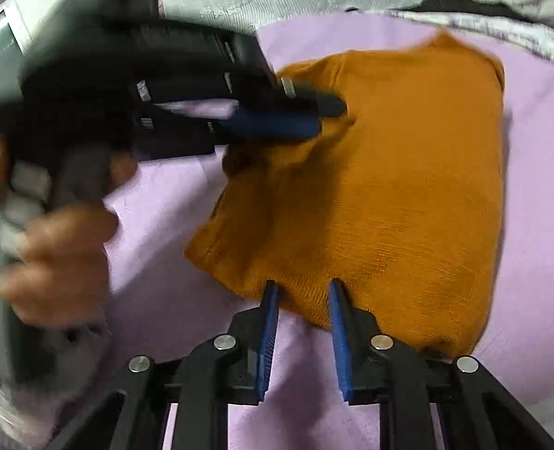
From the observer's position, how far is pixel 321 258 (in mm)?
134

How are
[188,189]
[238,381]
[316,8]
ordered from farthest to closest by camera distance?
[316,8]
[188,189]
[238,381]

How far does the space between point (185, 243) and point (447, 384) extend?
18.7cm

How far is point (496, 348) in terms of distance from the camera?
8.6 cm

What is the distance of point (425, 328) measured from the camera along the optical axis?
0.10 meters

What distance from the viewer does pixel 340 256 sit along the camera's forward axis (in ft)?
0.42

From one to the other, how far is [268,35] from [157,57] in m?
0.57

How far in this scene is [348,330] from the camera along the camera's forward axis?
0.09 metres

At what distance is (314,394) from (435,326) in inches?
2.37

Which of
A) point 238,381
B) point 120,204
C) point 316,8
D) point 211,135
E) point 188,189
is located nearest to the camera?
point 238,381

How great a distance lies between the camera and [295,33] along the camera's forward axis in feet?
1.50

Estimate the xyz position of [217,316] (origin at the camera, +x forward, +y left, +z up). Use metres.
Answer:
(0.157, 0.035, -0.053)

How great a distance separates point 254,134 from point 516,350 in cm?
15.9

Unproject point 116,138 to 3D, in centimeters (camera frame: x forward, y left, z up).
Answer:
(9.4, 6.3, 3.3)

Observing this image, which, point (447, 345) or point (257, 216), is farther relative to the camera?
point (257, 216)

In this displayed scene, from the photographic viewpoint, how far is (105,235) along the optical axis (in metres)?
0.11

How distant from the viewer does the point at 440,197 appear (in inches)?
4.54

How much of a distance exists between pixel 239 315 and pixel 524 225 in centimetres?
15.5

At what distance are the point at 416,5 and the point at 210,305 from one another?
2.108 feet

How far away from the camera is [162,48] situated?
0.08 meters

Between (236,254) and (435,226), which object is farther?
(236,254)

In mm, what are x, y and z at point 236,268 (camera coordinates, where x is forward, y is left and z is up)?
(157, 23, -24)
